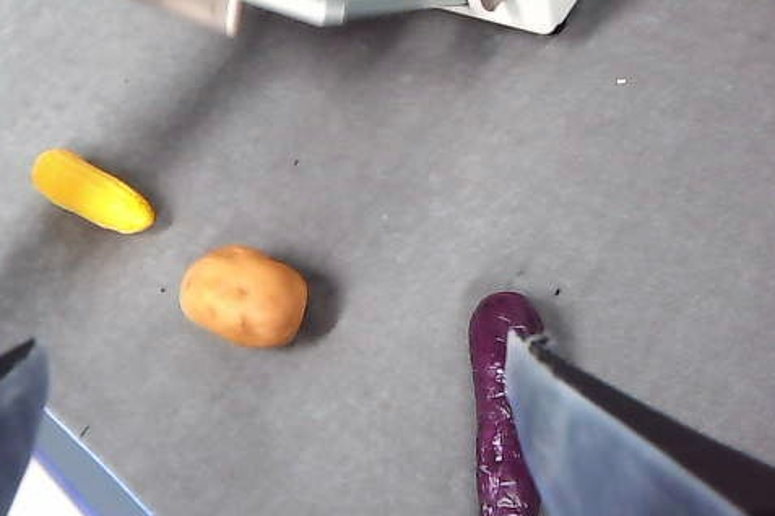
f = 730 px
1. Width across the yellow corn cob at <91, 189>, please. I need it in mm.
roughly 41 mm
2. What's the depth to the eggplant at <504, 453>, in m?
roughly 0.370 m
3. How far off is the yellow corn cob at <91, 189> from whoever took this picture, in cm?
roughly 57.7 cm
